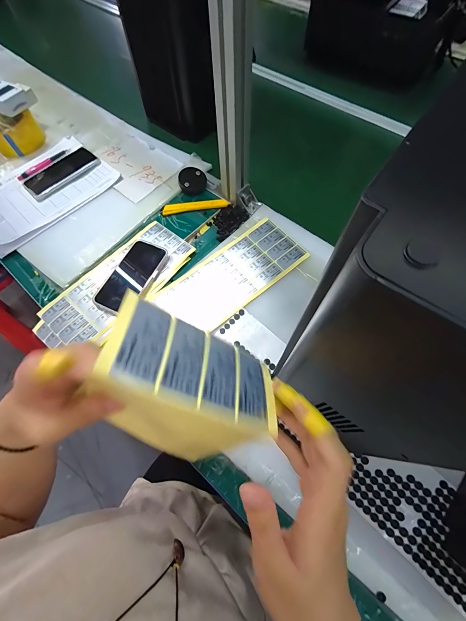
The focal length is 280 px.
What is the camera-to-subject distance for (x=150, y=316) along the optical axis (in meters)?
0.168

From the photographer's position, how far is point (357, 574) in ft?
1.094

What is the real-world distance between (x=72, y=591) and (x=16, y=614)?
0.034 metres

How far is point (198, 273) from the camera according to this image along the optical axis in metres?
0.510

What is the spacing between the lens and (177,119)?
673 mm

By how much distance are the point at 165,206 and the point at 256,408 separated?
0.508 meters

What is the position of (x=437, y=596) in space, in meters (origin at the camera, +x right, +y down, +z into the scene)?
(0.230, 0.322, 0.314)

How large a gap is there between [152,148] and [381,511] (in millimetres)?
792

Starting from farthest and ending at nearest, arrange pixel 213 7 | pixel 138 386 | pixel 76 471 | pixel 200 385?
pixel 76 471
pixel 213 7
pixel 200 385
pixel 138 386

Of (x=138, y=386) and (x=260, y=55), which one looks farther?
(x=260, y=55)

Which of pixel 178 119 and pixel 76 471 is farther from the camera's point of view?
pixel 76 471

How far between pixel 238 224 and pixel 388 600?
582 mm

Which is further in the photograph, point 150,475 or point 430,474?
point 150,475

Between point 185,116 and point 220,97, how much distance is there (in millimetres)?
292

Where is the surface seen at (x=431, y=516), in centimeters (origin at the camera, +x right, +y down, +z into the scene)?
(24.7, 25.7, 34.7)

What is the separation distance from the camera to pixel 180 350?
169 millimetres

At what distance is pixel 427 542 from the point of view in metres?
0.339

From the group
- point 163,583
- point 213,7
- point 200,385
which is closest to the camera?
point 200,385

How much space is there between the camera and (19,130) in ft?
2.103

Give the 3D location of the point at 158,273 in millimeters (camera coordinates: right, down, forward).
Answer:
(-136, -67, 511)

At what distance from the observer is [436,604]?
1.021 feet

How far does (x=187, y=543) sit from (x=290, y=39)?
172.8 cm

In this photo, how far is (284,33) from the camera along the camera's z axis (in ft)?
3.948
